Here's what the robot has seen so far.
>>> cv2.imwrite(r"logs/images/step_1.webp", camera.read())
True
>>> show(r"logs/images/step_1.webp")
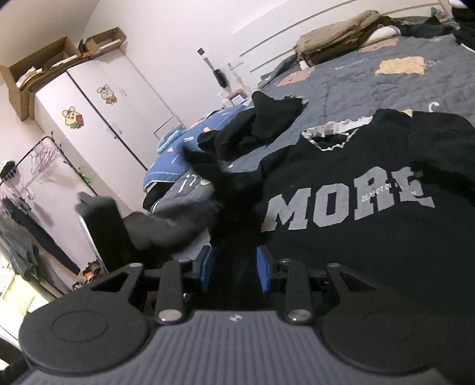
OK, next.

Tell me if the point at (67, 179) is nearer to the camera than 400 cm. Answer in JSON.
{"result": true}
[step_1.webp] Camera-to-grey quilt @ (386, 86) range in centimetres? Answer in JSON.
{"result_cm": 45.6}
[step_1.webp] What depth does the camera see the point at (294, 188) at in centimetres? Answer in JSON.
{"result_cm": 35.7}
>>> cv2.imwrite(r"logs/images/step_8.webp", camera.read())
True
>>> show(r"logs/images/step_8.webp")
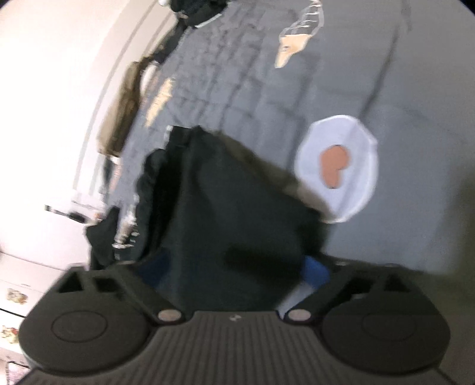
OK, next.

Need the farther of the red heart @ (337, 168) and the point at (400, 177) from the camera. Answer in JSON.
{"result": "red heart @ (337, 168)"}
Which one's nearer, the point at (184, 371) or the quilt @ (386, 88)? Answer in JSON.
{"result": "point at (184, 371)"}
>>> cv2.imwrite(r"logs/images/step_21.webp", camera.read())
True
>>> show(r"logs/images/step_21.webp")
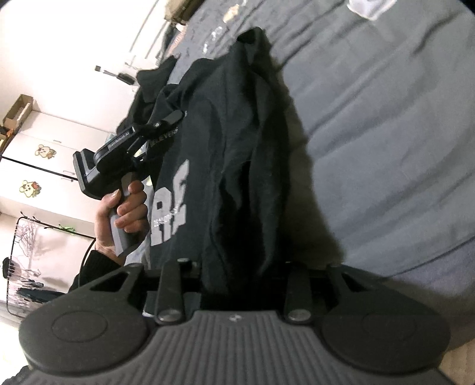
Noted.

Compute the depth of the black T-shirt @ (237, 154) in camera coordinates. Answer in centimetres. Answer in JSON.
{"result_cm": 12.0}
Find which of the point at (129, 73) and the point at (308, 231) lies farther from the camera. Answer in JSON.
{"result": "point at (129, 73)"}
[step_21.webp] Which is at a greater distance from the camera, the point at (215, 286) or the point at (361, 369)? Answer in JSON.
{"result": "point at (215, 286)"}
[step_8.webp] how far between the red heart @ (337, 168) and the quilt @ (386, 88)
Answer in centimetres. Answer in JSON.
{"result_cm": 6.3}
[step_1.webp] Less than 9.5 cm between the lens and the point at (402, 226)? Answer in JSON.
{"result": false}
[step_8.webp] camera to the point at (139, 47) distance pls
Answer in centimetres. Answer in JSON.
{"result_cm": 122.0}
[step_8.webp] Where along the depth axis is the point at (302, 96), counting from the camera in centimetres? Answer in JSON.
{"result_cm": 15.9}
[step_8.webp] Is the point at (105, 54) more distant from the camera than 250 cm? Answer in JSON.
{"result": false}
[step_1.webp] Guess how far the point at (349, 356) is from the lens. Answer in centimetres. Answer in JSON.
{"result_cm": 3.8}
